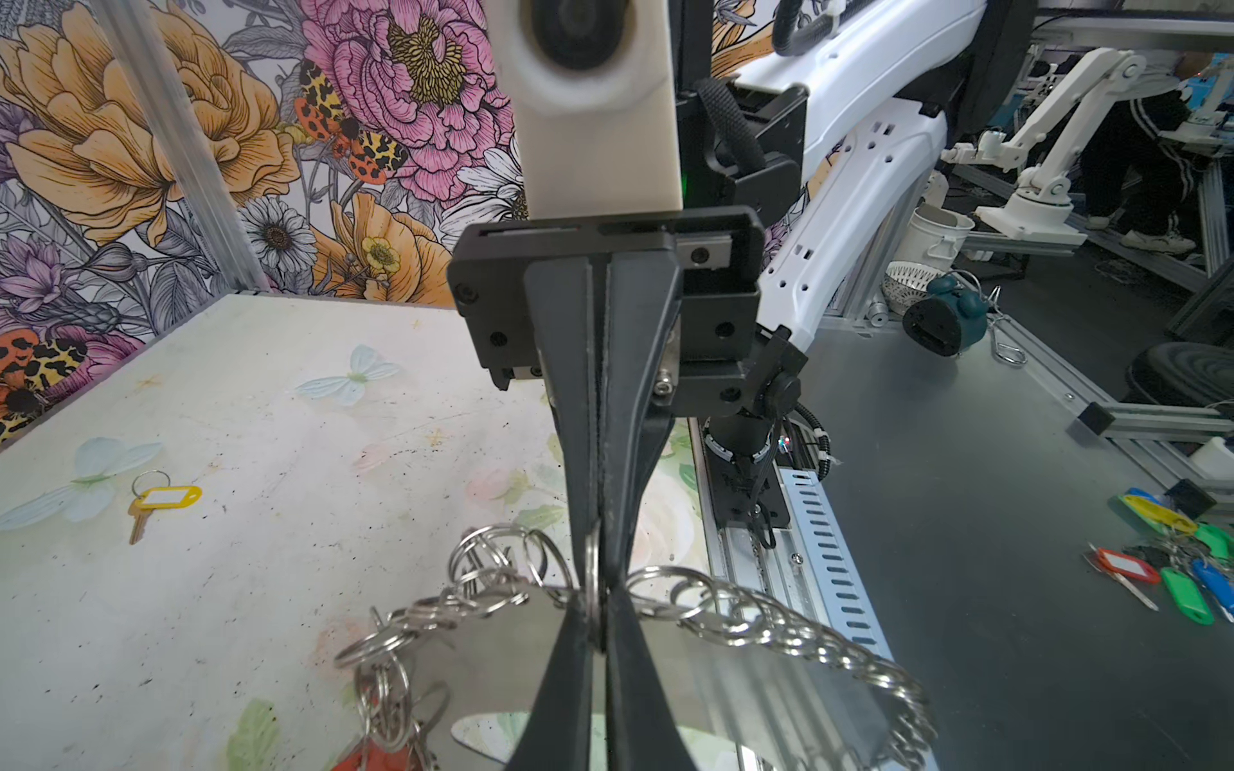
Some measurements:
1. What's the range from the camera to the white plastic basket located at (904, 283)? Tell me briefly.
69.8 centimeters.
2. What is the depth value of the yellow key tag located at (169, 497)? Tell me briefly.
40.6 centimeters from the camera.
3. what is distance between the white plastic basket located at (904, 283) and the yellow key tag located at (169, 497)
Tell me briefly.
97.3 centimeters
